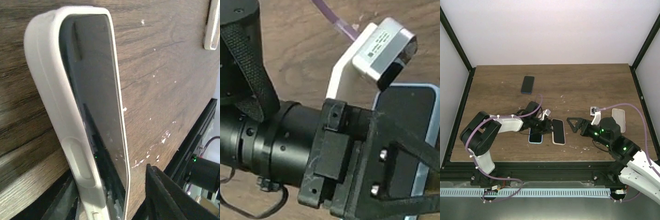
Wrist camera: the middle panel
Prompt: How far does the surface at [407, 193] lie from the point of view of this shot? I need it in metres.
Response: It's roughly 0.346m from the lens.

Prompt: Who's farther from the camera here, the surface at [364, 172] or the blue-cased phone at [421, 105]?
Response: The blue-cased phone at [421, 105] is farther.

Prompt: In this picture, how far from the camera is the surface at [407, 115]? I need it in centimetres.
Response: About 37.4cm from the camera.

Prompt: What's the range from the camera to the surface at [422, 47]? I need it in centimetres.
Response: I'd estimate 40.4cm.

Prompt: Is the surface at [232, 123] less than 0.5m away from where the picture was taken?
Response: yes

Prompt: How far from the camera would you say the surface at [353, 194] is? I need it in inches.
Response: About 9.8in.

